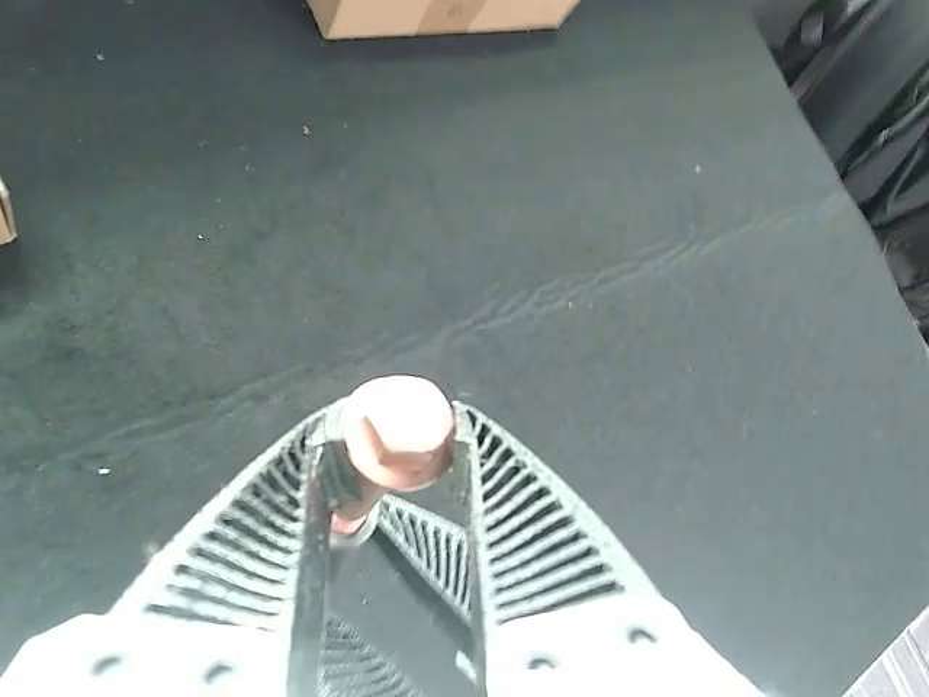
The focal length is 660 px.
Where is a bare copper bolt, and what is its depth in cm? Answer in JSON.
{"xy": [398, 417], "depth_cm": 12.1}
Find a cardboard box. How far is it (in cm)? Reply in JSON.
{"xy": [379, 25], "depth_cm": 36.1}
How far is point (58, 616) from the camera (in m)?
0.246
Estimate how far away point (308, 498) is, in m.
0.104
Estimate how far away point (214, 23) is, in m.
0.331
